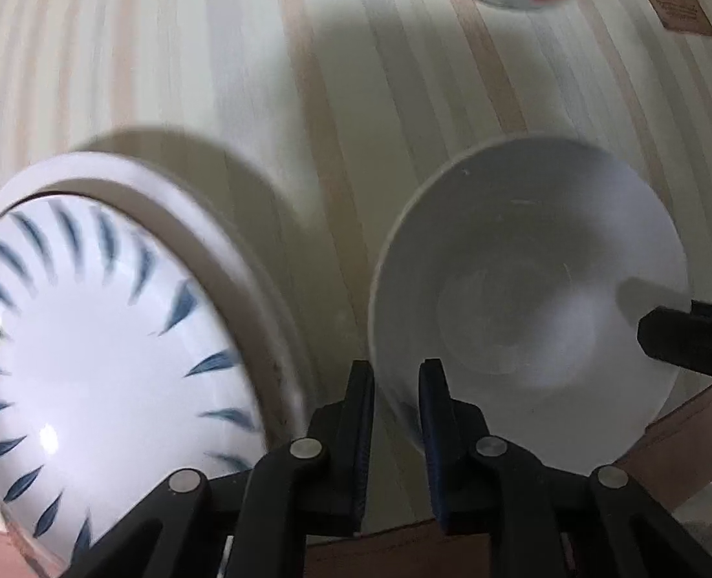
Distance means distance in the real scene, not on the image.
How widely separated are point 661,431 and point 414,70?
0.722ft

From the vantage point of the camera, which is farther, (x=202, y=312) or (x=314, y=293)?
(x=314, y=293)

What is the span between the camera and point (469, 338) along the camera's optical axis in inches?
5.49

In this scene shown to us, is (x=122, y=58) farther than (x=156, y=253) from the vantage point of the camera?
Yes

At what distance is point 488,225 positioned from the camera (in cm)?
12.6

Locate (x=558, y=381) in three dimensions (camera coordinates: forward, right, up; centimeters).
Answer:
(13.3, 7.7, -3.7)

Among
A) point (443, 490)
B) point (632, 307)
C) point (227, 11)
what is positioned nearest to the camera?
point (443, 490)

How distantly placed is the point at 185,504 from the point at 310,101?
150 millimetres

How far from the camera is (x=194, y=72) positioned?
0.150m

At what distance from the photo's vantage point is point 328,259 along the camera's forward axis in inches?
6.00

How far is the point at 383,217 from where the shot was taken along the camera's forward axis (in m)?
0.152

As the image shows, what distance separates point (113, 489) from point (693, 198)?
1.091ft

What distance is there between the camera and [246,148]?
15.1 centimetres

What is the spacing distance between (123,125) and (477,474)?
194mm

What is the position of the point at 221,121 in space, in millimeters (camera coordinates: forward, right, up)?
(151, -59, 71)

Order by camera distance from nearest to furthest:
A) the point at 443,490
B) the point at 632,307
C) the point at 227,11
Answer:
the point at 443,490 < the point at 632,307 < the point at 227,11

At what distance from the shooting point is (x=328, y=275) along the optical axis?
15.3 cm

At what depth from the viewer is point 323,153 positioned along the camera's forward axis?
0.496 feet

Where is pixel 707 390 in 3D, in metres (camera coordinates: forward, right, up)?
(0.150, 0.197, -0.062)

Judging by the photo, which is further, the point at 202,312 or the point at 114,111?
the point at 114,111

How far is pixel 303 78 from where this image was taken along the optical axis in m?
0.150

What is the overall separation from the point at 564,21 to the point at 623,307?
15.2 centimetres

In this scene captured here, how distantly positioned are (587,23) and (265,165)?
186 mm
